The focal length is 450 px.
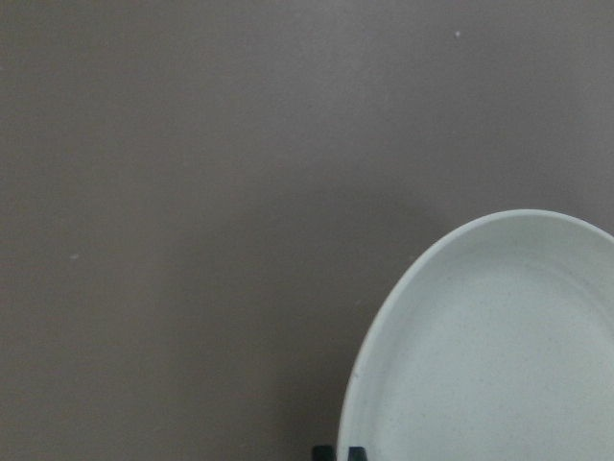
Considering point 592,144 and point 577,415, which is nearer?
point 577,415

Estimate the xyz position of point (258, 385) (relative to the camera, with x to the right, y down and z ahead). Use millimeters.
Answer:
(-22, 68, 200)

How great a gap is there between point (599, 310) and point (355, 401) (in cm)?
13.8

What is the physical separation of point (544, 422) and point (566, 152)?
0.556 feet

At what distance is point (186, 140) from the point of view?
0.21m

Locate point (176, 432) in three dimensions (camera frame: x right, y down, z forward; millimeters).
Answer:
(-55, 84, 188)

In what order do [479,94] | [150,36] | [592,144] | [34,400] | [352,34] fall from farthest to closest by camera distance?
1. [592,144]
2. [479,94]
3. [352,34]
4. [150,36]
5. [34,400]

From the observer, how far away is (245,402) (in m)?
0.20

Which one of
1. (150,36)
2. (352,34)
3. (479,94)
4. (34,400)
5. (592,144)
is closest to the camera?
(34,400)

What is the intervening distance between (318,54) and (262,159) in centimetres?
6.8

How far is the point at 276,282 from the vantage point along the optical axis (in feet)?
0.69

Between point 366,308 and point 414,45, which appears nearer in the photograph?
point 366,308

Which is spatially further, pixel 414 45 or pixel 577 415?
pixel 414 45

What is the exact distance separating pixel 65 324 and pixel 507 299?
19.4cm

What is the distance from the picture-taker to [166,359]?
0.19m

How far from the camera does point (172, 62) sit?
0.21m

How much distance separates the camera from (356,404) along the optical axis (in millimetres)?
173

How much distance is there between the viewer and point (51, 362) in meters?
0.18

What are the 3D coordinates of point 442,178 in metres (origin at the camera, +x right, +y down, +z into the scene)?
(0.076, -0.031, 0.252)

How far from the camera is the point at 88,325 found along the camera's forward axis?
18.4 cm

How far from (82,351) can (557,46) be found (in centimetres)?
33.4

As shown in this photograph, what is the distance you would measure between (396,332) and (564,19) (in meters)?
0.26

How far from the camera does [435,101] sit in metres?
0.26
